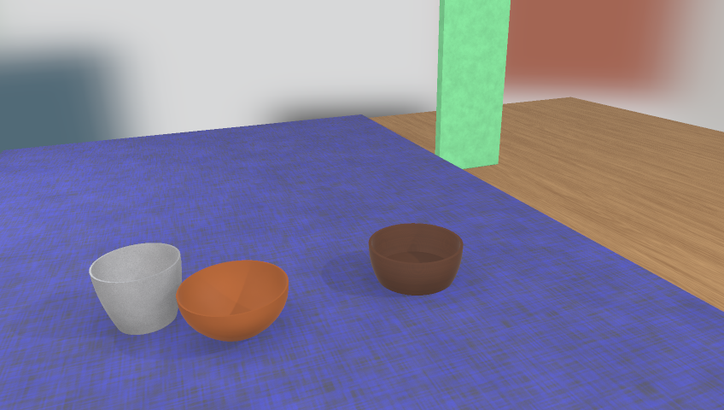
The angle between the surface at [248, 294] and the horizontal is 48°.
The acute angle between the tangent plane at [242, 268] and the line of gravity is 8°.
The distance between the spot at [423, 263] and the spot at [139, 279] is 10 in.
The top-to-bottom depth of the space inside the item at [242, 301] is 2 in.
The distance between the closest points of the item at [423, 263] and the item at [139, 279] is 8 in.
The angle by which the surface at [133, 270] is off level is 80°.
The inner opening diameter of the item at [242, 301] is 4 in.
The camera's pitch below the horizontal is 22°.
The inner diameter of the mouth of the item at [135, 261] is 3 in.
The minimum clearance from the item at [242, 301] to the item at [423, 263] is 4 in.
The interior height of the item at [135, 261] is 2 in.
